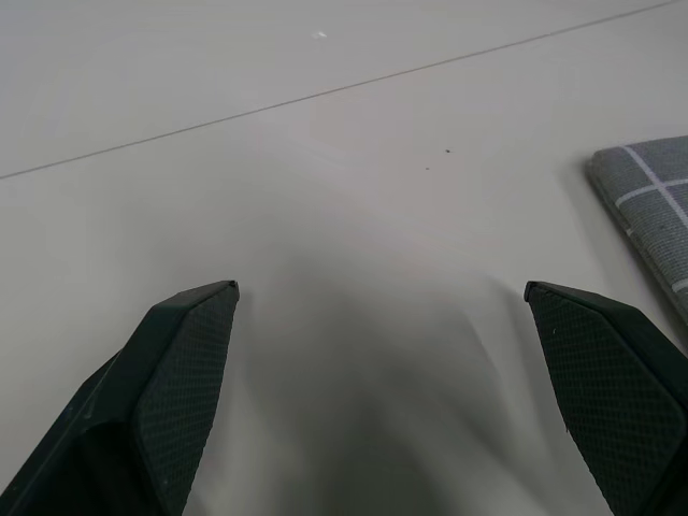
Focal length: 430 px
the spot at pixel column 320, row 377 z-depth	4 inches.
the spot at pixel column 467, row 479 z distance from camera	4 inches.
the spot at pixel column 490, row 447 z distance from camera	4 inches.
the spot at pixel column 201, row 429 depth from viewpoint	3 inches.
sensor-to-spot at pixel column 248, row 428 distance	4 inches.
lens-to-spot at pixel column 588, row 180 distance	6 inches.
